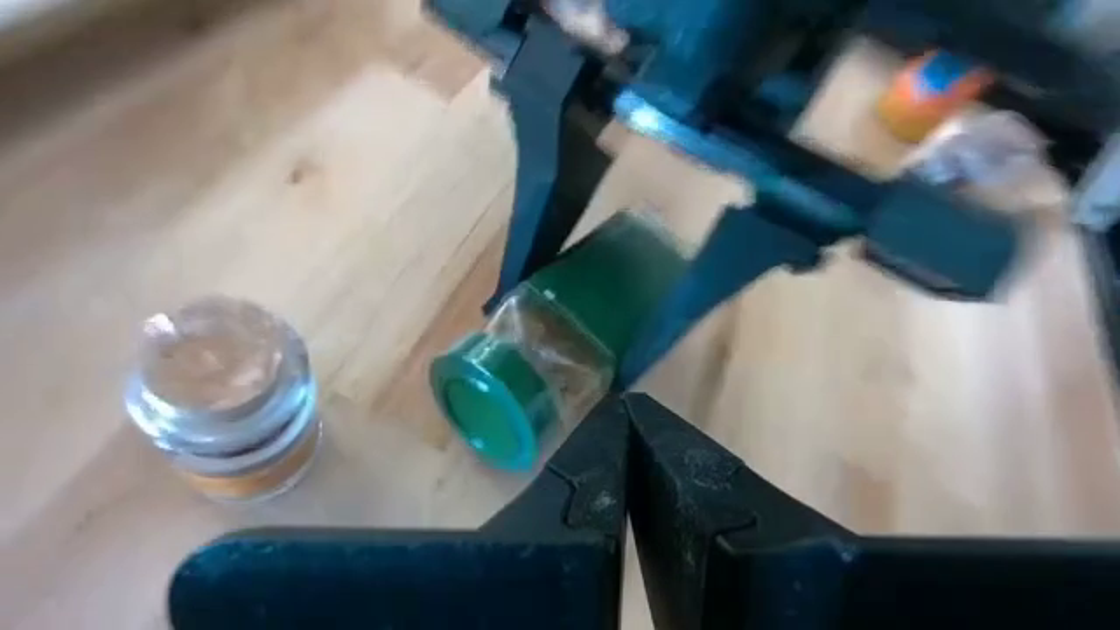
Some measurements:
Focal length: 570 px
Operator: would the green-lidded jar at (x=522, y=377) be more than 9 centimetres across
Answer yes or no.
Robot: No
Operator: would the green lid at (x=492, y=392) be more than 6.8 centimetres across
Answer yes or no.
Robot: No
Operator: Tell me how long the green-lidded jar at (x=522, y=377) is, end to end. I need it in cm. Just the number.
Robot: 10.1
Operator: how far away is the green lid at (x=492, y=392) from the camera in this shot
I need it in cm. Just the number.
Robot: 16.1
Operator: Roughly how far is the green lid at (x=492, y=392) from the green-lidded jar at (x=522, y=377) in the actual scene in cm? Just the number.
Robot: 1.0
